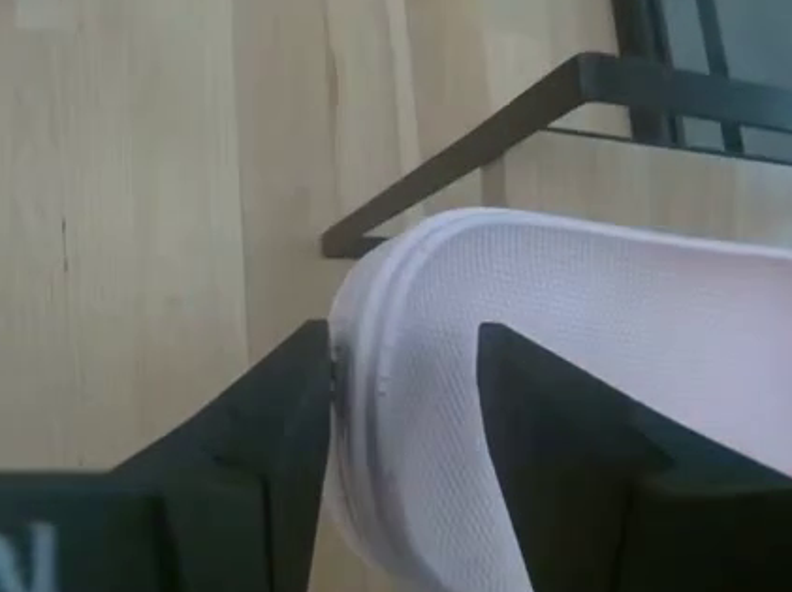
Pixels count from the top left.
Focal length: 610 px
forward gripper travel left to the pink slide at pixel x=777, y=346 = 4.8 cm
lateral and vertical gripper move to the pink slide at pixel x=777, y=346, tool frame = 10.5 cm right, 2.2 cm down
